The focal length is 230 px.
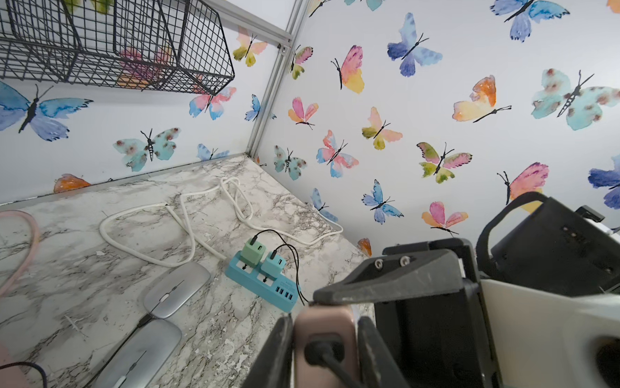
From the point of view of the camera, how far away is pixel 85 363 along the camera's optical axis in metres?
0.326

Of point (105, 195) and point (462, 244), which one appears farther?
point (105, 195)

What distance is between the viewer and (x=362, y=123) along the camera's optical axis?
0.739 m

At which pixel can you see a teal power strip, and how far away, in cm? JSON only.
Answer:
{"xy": [263, 283], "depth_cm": 49.1}

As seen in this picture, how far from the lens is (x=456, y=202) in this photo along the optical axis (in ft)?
2.204

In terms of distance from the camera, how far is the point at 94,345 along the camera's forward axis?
34.2 cm

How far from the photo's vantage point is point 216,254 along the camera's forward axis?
1.706 ft

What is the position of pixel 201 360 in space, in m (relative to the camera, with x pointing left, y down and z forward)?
(0.170, 0.245, 0.380)

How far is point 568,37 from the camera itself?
0.476 meters

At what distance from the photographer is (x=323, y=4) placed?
2.289ft

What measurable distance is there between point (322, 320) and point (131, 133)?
0.636 meters

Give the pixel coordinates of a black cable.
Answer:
(333, 359)

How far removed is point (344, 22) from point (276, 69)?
0.255 meters

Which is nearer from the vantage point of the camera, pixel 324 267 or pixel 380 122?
pixel 324 267

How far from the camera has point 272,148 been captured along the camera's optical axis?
3.025 feet

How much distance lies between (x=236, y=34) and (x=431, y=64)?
1.712 ft

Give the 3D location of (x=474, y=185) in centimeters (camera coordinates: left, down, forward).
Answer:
(-46.5, -2.3, 63.9)

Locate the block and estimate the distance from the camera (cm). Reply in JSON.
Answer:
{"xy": [324, 316], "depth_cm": 8.6}

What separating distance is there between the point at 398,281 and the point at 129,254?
504mm

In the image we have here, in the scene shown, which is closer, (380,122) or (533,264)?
(533,264)
